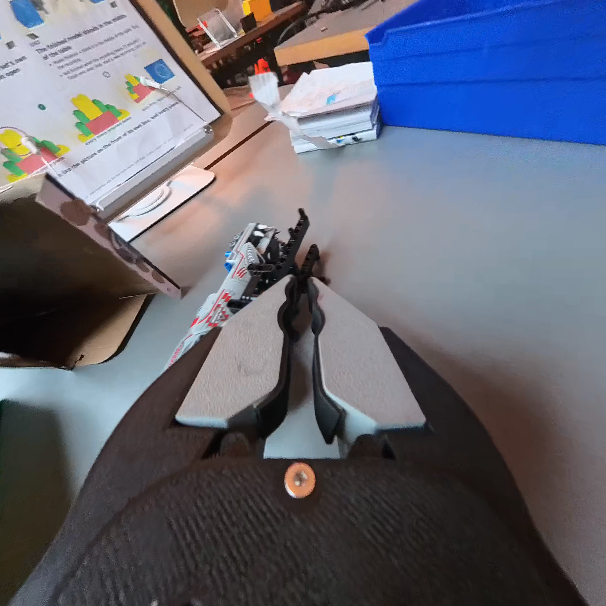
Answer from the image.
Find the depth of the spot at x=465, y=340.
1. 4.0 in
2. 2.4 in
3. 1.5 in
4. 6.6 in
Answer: 4.
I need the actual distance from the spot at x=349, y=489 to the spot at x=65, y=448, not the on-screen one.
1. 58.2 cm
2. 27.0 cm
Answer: 2.
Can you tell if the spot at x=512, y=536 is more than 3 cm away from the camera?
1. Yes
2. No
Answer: 1.
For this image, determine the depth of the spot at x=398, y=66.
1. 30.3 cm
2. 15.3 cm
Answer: 1.
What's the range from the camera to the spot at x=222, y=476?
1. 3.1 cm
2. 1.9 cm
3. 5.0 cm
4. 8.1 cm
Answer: 3.
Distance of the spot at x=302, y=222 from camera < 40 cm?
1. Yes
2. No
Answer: 1.
